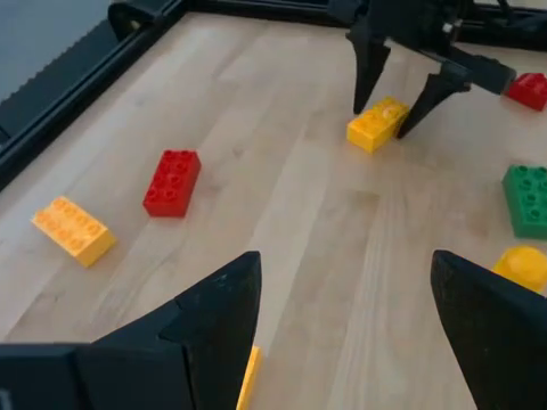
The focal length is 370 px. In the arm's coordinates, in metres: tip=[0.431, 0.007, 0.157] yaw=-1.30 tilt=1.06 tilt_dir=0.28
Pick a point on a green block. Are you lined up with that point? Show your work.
Green block: pixel (535, 211)
Going straight down, the gripper lands at: (331, 406)
Error right in the image ≈ 0.167 m
Error up in the image ≈ 0.133 m
Image right, in the arm's axes = (cos(yaw), sin(yaw)) = (cos(-1.30), sin(-1.30)) = (0.267, -0.964)
Image up, in the arm's axes = (-sin(yaw), cos(yaw)) = (0.964, 0.267)
Move = error right × image right + error up × image up = 0.167 × (0.267, -0.964) + 0.133 × (0.964, 0.267) = (0.173, -0.125) m
New position = tip + move = (0.431, 0.007) + (0.173, -0.125) = (0.604, -0.118) m
Distance to move = √(0.173² + (-0.125)²) = 0.213 m
Lined up (within 0.02 m)? 0.213 ≥ 0.02, so no
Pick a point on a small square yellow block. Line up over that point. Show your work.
Small square yellow block: pixel (82, 235)
Going straight down, the gripper lands at: (331, 406)
Error right in the image ≈ -0.199 m
Error up in the image ≈ 0.121 m
Image right, in the arm's axes = (cos(yaw), sin(yaw)) = (cos(-1.30), sin(-1.30)) = (0.267, -0.964)
Image up, in the arm's axes = (-sin(yaw), cos(yaw)) = (0.964, 0.267)
Move = error right × image right + error up × image up = -0.199 × (0.267, -0.964) + 0.121 × (0.964, 0.267) = (0.064, 0.224) m
New position = tip + move = (0.431, 0.007) + (0.064, 0.224) = (0.495, 0.231) m
Distance to move = √(0.064² + 0.224²) = 0.233 m
Lined up before moving (within 0.02 m)? 0.233 ≥ 0.02, so no
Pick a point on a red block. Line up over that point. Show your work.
Red block: pixel (168, 195)
Going straight down, the gripper lands at: (331, 406)
Error right in the image ≈ -0.137 m
Error up in the image ≈ 0.160 m
Image right, in the arm's axes = (cos(yaw), sin(yaw)) = (cos(-1.30), sin(-1.30)) = (0.267, -0.964)
Image up, in the arm's axes = (-sin(yaw), cos(yaw)) = (0.964, 0.267)
Move = error right × image right + error up × image up = -0.137 × (0.267, -0.964) + 0.160 × (0.964, 0.267) = (0.118, 0.175) m
New position = tip + move = (0.431, 0.007) + (0.118, 0.175) = (0.549, 0.182) m
Distance to move = √(0.118² + 0.175²) = 0.211 m
Lined up before moving (within 0.02 m)? 0.211 ≥ 0.02, so no
